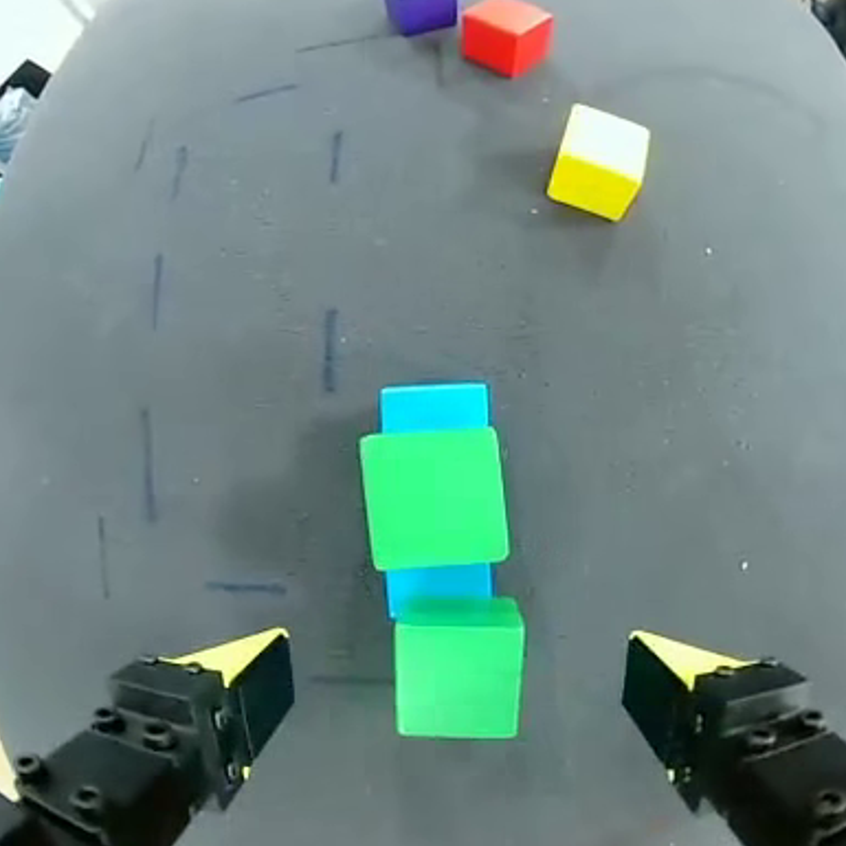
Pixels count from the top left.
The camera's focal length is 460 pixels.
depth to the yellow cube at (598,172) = 0.132 m
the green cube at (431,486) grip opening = 0.029 m
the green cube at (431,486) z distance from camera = 0.100 m
